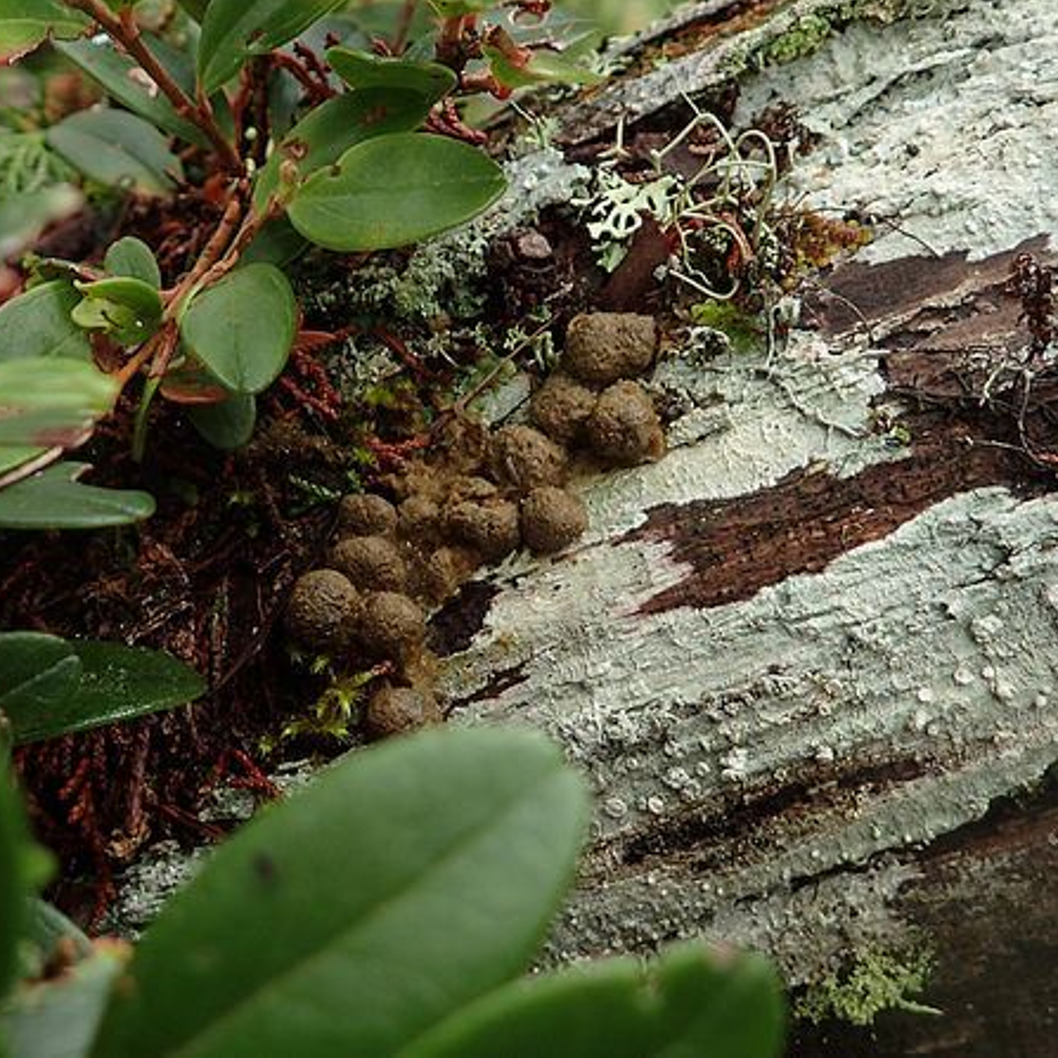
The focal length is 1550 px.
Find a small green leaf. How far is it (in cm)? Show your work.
Location: (396, 192)
Endpoints: (292, 216), (500, 169)
Apparent size = sqrt((500 - 292)^2 + (216 - 169)^2) = 213 px
Actual size ≈ 1.8 cm
Distance from the camera = focal length * actual size / apparent size = 1550 * 1.8 / 213 = 13.1 cm
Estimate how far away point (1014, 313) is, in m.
0.135
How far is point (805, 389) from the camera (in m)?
0.138
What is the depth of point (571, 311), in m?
0.148
